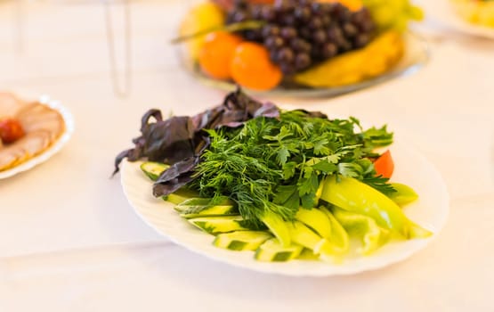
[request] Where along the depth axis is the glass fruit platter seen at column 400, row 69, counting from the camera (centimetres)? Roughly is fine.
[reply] About 105 centimetres.
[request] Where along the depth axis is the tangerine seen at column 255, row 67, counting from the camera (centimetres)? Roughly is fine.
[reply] About 99 centimetres.
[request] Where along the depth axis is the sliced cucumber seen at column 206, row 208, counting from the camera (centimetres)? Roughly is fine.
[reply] About 70 centimetres.
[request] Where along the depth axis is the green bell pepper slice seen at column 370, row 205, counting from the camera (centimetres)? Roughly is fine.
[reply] About 68 centimetres.
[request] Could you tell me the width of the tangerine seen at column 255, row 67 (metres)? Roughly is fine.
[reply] About 0.06 metres.
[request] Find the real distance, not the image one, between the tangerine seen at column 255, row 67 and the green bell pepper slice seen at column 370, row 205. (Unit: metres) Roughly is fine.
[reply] About 0.35 metres.
